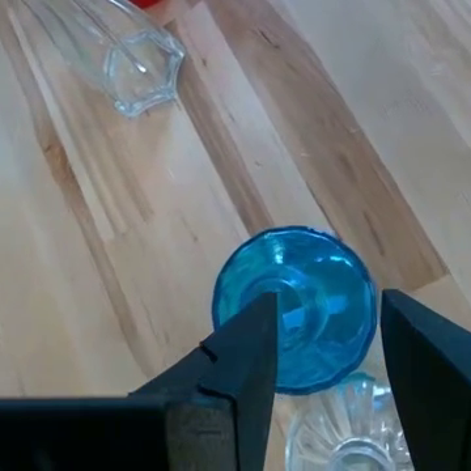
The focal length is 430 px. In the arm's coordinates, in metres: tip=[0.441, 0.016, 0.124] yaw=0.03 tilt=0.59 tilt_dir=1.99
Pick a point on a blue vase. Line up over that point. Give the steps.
Blue vase: at (292, 262)
Where the gripper would land: (351, 310)
Error right in the picture ≈ -0.021 m
Error up in the picture ≈ 0.018 m
Picture right, in the arm's axes = (cos(yaw), sin(yaw)) = (cos(0.03), sin(0.03)) = (1.000, 0.030)
Picture up, in the arm's axes = (-sin(yaw), cos(yaw)) = (-0.030, 1.000)
Move = error right * picture right + error up * picture up = -0.021 * (1.000, 0.030) + 0.018 * (-0.030, 1.000) = (-0.022, 0.017) m
Goal = tip + move = (0.441, 0.016) + (-0.022, 0.017) = (0.419, 0.033) m
Length of the move = sqrt((-0.022)^2 + 0.017^2) = 0.028 m
Lined up before the move (within 0.02 m)? 0.028 >= 0.02, so no
